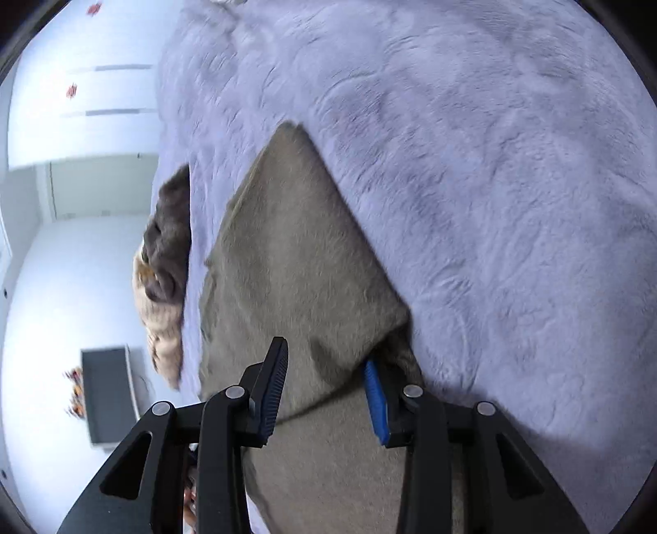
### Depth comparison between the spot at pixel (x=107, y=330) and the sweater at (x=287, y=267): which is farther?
I'd go with the spot at pixel (x=107, y=330).

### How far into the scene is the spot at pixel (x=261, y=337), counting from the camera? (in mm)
Roughly 173 mm from the viewpoint.

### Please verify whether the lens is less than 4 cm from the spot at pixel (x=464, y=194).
nope

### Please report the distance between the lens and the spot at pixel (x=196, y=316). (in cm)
Its depth is about 44.8 cm.

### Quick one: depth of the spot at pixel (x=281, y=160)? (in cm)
14.8 cm.

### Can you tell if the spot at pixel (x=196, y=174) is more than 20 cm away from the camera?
yep

